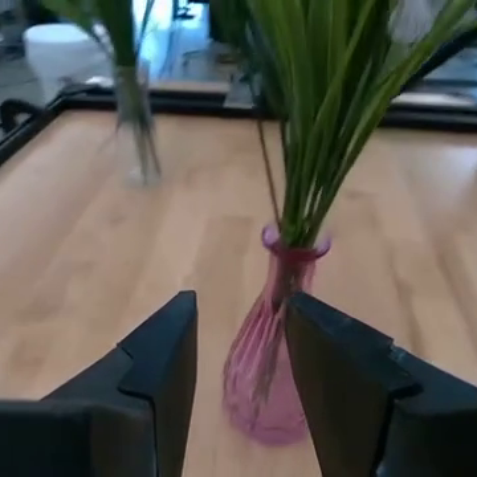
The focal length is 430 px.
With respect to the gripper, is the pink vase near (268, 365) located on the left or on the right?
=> right
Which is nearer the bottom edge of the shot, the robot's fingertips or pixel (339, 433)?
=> pixel (339, 433)
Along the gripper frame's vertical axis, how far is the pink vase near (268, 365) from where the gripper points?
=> 0.098 m down
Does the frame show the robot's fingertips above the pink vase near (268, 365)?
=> yes
